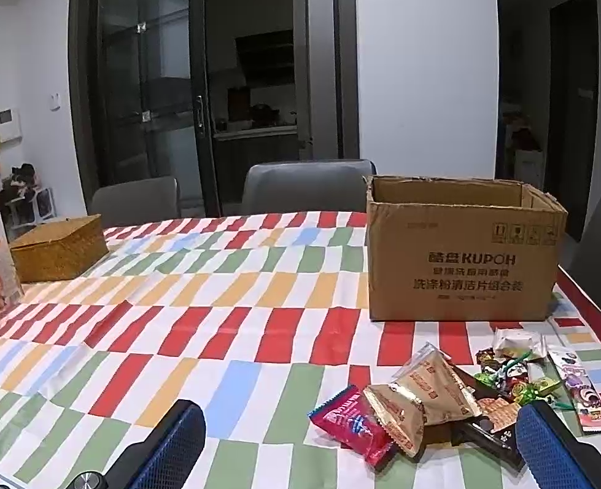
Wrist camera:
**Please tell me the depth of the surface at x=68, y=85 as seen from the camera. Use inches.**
around 67.7 inches

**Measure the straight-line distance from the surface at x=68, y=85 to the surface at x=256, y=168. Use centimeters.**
around 155.9 centimeters

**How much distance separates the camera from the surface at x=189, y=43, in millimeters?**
around 1622 millimeters

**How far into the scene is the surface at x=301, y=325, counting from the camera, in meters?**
around 0.460 meters

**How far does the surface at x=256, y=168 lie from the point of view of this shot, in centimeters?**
around 105.8 centimeters

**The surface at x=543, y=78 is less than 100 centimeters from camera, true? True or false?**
false

